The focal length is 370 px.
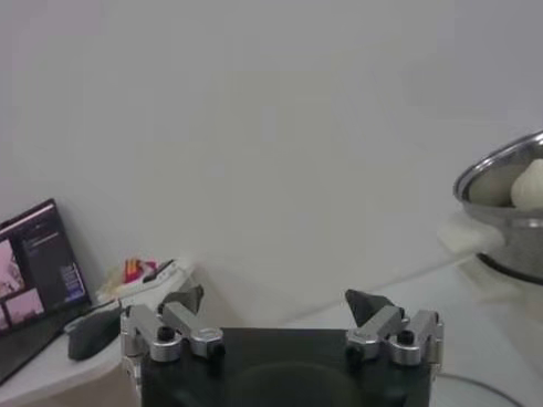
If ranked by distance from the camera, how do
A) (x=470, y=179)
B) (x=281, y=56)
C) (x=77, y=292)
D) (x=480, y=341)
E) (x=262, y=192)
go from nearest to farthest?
(x=470, y=179), (x=480, y=341), (x=281, y=56), (x=262, y=192), (x=77, y=292)

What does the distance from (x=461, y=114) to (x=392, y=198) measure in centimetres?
18.8

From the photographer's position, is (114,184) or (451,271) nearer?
(451,271)

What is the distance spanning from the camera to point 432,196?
684 millimetres

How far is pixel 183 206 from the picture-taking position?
75.2 centimetres

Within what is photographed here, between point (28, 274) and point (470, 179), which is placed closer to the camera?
point (470, 179)

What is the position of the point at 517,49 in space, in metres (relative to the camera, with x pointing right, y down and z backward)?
(0.409, -0.257, -0.613)

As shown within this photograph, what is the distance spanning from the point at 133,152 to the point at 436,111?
23.15 inches

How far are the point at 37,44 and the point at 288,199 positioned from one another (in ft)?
1.98

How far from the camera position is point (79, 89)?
73.3 centimetres

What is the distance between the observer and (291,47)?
660mm

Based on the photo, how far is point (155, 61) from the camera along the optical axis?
27.53 inches

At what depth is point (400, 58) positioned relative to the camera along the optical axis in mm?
640

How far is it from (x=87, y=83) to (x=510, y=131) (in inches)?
31.70

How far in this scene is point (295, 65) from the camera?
0.67 metres

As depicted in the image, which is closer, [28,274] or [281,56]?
[281,56]

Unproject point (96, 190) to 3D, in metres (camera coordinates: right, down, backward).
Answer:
(-0.378, -0.028, -0.772)

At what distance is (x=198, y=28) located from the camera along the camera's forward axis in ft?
2.21

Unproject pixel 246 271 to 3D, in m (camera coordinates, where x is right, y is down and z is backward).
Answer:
(-0.054, 0.142, -0.761)

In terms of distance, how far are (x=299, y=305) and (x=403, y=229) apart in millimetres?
261

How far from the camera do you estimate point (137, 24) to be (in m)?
0.69

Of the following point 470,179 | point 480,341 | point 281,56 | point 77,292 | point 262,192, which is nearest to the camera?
point 470,179

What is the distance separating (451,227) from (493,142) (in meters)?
0.35
